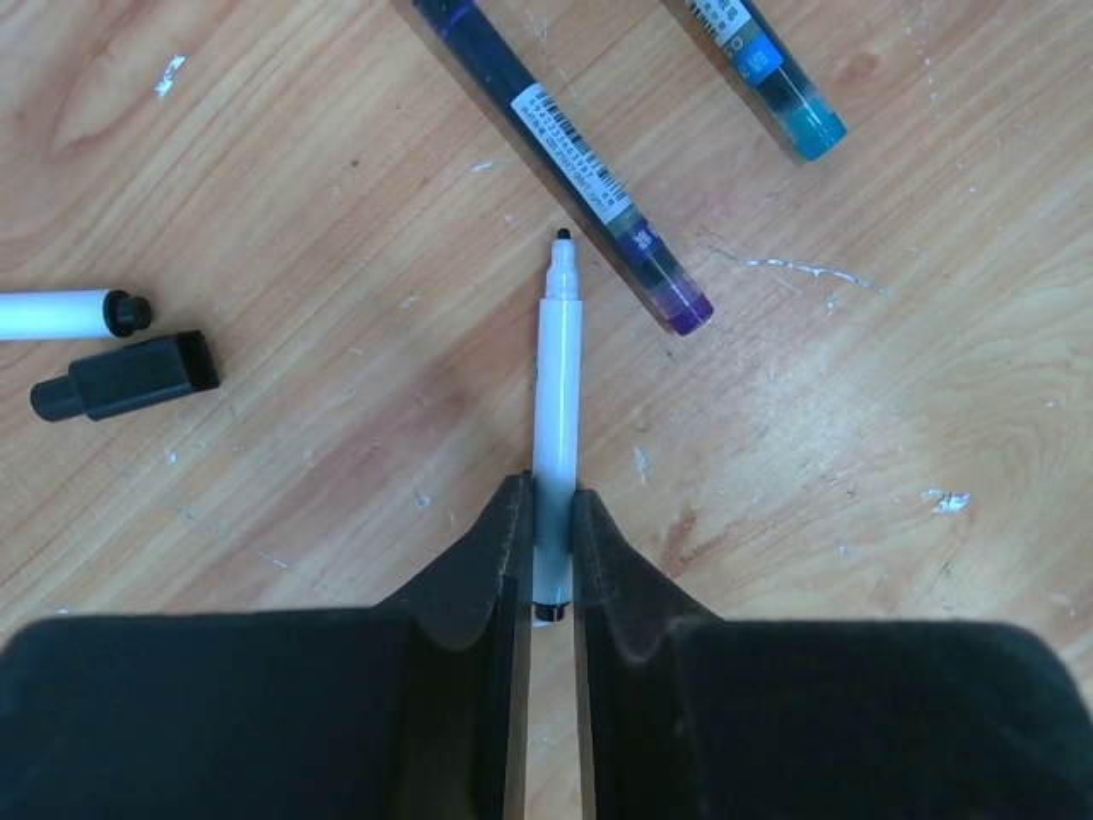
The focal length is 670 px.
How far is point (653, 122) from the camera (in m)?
0.140
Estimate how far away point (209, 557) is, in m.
0.151
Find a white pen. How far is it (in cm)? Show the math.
Position in the image: (559, 308)
Edges: (548, 622), (564, 230)
Span in the image = √((564 − 548)² + (622 − 230)²) = 392 px
Physical span ≈ 8.5 cm
Distance from the camera = focal length × physical span ÷ span in the image = 670 × 8.5 ÷ 392 = 14.5 cm
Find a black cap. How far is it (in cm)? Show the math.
Position in the image: (164, 368)
Edges: (114, 351), (130, 410)
Span in the image = √((130 − 114)² + (410 − 351)²) = 61 px
Physical span ≈ 1.2 cm
Distance from the camera = focal length × physical span ÷ span in the image = 670 × 1.2 ÷ 61 = 13.2 cm
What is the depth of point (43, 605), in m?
0.152
